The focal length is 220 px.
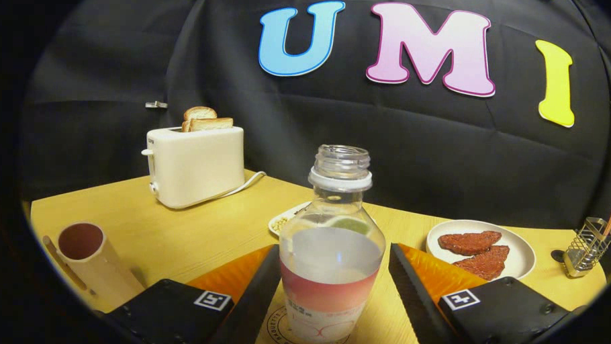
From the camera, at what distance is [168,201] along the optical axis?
379 mm

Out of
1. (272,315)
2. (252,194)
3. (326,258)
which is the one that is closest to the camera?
(326,258)

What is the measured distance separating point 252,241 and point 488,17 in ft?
2.696

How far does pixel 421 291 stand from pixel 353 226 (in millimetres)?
53

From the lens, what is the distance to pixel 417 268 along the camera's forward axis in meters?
0.102

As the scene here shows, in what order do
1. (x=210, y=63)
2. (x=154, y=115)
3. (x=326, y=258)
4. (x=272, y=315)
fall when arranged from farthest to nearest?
(x=154, y=115) → (x=210, y=63) → (x=272, y=315) → (x=326, y=258)

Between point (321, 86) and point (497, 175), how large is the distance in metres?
0.556

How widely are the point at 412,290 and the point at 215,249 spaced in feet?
0.929

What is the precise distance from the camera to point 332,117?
58.1 centimetres

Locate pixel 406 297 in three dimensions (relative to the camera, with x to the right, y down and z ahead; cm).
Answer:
(5.1, 8.2, 9.3)

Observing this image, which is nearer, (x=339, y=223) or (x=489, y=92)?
(x=339, y=223)

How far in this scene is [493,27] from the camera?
286 mm

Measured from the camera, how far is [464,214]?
1.507 feet

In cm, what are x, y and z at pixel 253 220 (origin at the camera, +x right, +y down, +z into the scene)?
(-9.6, 10.1, 38.5)

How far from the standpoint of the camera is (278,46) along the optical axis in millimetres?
612

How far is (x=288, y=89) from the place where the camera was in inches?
24.73

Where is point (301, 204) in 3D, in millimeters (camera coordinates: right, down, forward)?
(-10, 79, 460)

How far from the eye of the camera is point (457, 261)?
0.232 m

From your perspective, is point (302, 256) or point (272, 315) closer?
point (302, 256)

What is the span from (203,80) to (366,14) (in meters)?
0.731

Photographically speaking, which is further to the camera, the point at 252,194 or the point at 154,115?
the point at 154,115

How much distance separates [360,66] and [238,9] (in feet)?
2.251

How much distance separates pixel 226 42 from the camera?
72.3cm
